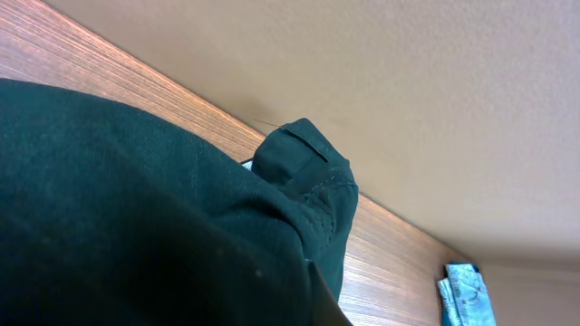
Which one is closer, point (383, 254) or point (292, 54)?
point (292, 54)

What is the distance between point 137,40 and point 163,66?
0.135 ft

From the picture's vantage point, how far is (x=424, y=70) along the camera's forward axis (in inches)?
11.81

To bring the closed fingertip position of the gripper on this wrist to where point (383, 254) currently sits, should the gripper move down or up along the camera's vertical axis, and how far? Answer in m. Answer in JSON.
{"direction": "down", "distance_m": 0.155}

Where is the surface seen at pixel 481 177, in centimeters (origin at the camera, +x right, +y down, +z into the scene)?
(31.5, 2.3, 48.0)

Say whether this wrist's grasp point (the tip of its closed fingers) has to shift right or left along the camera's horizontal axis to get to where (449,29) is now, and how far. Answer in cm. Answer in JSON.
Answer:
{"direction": "right", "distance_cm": 14.1}

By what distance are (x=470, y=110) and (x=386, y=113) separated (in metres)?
0.10

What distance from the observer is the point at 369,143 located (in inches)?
17.38

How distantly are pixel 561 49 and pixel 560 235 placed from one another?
618 millimetres

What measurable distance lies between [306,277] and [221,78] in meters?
0.33

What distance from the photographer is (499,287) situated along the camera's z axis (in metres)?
1.00

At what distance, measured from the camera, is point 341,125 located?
413 millimetres

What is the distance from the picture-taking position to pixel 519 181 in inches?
18.44

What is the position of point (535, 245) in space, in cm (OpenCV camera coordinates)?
(64.2, 21.5, 76.2)

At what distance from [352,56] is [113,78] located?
262 millimetres

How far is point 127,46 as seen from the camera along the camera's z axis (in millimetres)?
338

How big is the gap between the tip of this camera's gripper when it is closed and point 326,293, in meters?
0.03

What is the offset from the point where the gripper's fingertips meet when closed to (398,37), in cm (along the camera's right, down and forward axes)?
(10.1, -15.1, 17.7)

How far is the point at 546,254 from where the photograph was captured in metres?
0.81

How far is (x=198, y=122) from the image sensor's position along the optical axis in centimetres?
38.7

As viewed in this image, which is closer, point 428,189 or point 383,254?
point 428,189

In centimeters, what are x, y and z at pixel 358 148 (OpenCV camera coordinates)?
(10.6, -2.4, 46.0)

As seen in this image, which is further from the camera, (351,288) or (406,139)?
(351,288)

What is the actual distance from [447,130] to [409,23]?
18.0 cm

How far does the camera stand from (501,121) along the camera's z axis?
350 mm

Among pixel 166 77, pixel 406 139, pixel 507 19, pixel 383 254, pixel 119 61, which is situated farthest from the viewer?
pixel 383 254

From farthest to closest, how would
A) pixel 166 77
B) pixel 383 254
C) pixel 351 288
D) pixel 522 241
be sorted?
pixel 522 241, pixel 383 254, pixel 351 288, pixel 166 77
